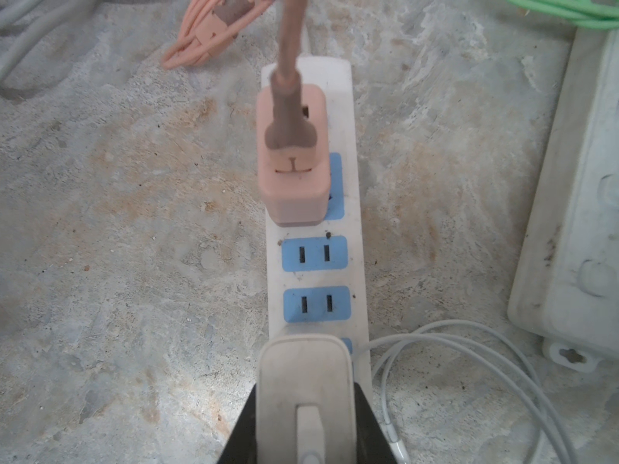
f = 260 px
farther from camera (the pink adapter at [293, 172] vs the white charger adapter at [305, 374]): pink adapter
range the spot at [200, 205] to the white charger adapter at [305, 374] (centimetres): 13
front-most of the slim power strip at [356, 225], the spot at [390, 272]: slim power strip at [356, 225]
the spot at [134, 445] z-depth (centimetres): 15
z offset the spot at [200, 205] from the spot at [297, 181] (centimetres): 7
the spot at [546, 207] depth estimate (centimetres): 15
the spot at [323, 168] distance from lens (centimetres): 10
